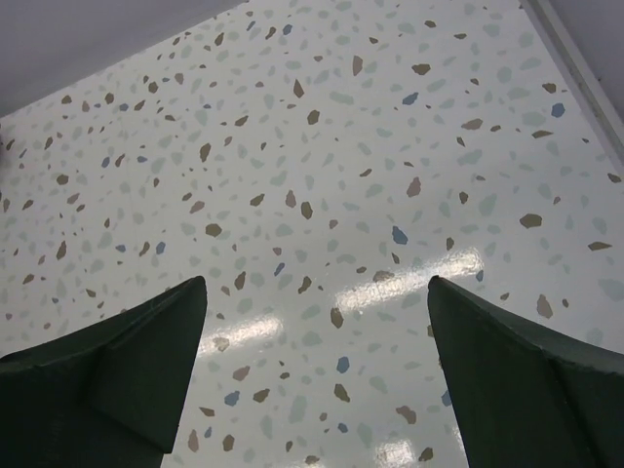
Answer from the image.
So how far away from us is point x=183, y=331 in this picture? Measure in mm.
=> 124 mm.
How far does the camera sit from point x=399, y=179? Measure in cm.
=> 40.1 cm.
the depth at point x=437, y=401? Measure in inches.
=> 13.5 in.
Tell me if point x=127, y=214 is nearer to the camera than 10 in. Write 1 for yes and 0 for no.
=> 0
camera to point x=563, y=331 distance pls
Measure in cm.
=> 33.2 cm.
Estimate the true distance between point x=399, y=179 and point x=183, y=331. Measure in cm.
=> 31.8 cm.
